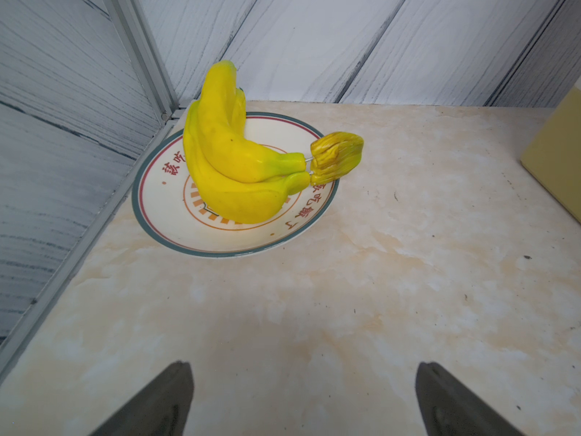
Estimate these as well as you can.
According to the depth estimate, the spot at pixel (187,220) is 22.2 cm from the camera.
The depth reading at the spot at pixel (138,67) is 35.6 cm.
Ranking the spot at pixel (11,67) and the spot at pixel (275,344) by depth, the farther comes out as the spot at pixel (11,67).
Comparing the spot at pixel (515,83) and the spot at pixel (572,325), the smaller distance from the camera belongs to the spot at pixel (572,325).
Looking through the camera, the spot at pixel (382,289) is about 18.6 cm away.
